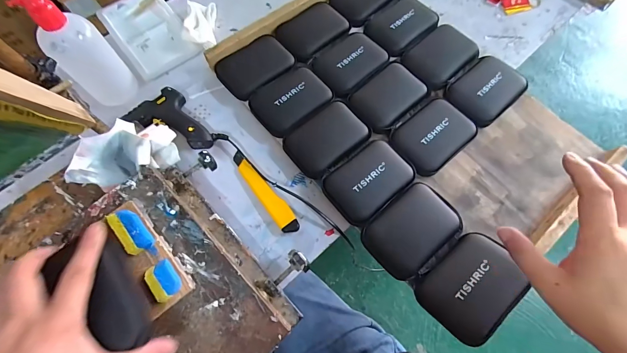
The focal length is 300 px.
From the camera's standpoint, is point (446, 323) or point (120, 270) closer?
point (120, 270)

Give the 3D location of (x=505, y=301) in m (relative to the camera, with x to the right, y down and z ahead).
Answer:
(0.236, 0.154, 0.365)

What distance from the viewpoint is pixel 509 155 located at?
49.0cm

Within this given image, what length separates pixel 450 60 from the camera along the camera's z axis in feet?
1.771

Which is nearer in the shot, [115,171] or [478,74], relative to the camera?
[115,171]

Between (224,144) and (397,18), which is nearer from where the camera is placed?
(224,144)

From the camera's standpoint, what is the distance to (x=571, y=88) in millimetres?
1340

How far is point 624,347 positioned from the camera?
237 mm

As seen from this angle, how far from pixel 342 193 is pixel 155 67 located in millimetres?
429

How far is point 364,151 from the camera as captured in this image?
471mm

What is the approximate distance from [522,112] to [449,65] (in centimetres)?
14.9

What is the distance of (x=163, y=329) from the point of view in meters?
0.346

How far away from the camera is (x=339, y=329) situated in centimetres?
43.6

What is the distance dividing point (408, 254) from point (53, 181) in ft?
1.723

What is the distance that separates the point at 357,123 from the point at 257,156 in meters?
0.177

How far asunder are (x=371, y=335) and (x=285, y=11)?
592mm

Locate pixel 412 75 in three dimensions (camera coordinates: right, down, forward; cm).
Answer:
(17.7, -18.1, 52.9)

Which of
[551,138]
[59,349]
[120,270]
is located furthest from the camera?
[551,138]

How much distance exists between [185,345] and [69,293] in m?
0.133

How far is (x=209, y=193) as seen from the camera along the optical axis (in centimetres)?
47.4

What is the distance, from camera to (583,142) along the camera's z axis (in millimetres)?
498

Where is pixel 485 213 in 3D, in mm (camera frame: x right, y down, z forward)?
(263, 57, 454)

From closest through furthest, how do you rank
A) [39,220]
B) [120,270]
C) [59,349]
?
[59,349], [120,270], [39,220]
